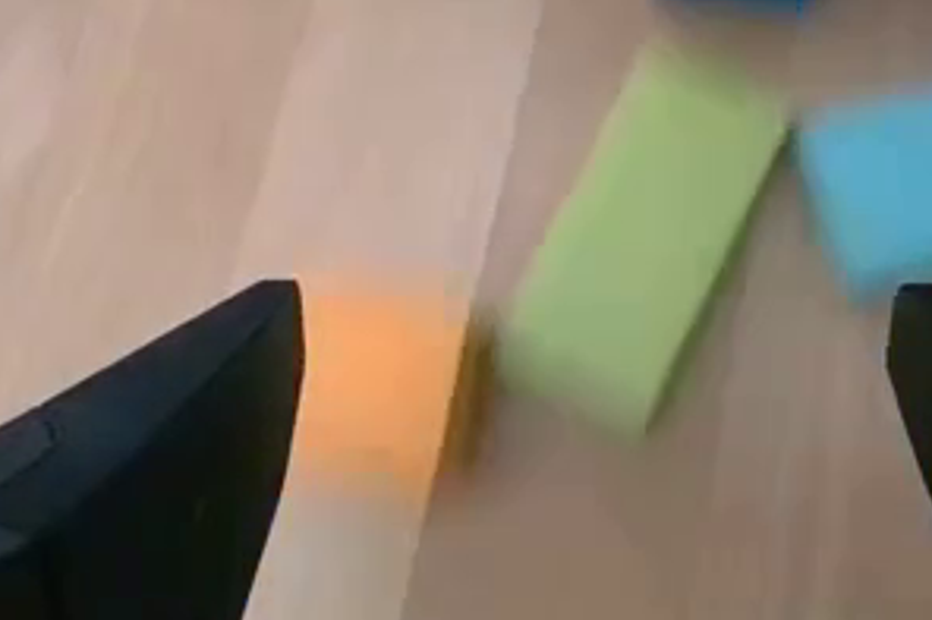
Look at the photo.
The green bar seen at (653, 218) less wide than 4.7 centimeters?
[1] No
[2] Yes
2

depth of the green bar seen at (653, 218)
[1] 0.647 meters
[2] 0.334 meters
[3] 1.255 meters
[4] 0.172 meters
4

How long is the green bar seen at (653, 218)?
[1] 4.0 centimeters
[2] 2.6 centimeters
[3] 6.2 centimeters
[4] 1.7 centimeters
3

